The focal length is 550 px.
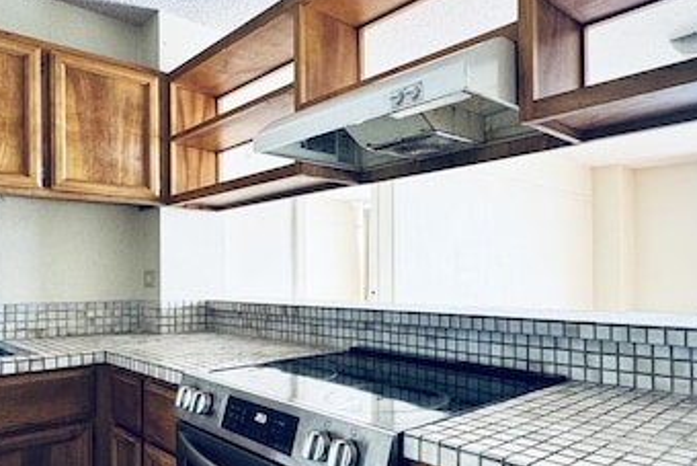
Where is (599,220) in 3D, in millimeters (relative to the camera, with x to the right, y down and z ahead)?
(2876, -122, 6199)

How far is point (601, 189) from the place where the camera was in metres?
6.22

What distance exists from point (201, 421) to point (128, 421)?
575 mm

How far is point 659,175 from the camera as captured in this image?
6.05m

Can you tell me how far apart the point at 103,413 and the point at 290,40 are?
1.45 m

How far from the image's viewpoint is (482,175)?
15.0 ft

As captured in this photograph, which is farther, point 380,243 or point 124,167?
point 380,243

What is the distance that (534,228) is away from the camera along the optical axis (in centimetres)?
521

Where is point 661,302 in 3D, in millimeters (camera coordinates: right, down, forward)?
(3533, 795, 5980)

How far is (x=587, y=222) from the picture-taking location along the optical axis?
20.3 ft

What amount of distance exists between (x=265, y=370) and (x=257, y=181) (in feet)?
2.40

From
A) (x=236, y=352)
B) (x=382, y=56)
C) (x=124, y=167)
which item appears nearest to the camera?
(x=236, y=352)

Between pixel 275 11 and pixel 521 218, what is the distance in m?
3.72

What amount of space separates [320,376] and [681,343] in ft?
2.83

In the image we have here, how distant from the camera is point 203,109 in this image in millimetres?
2606

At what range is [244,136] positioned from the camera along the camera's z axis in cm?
245

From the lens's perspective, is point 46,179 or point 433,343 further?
point 46,179

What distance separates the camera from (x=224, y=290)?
110 inches

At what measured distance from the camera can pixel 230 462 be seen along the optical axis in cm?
122

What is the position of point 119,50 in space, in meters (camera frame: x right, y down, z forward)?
(-1.05, -0.83, 2.74)

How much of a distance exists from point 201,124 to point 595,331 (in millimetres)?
1721

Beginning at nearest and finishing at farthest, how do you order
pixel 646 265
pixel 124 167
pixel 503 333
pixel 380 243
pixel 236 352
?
pixel 503 333
pixel 236 352
pixel 124 167
pixel 380 243
pixel 646 265

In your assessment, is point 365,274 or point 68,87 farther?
point 365,274
